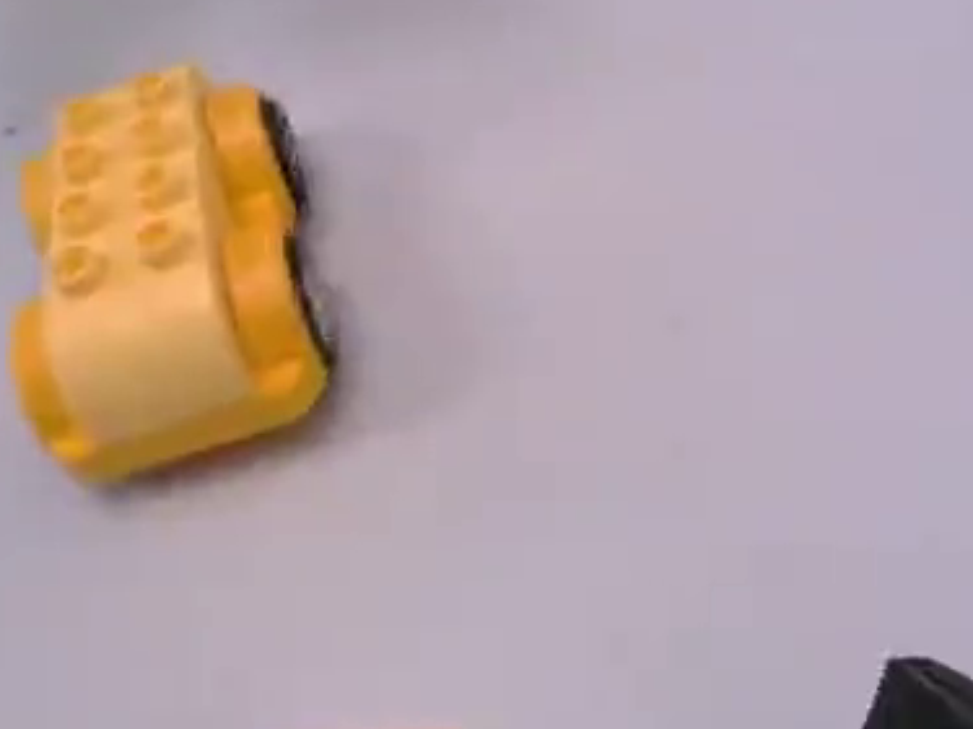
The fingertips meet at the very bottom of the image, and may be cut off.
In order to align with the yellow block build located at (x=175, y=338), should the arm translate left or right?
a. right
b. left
b. left
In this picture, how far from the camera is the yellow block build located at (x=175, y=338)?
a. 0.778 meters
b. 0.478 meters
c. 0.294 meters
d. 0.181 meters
d. 0.181 meters
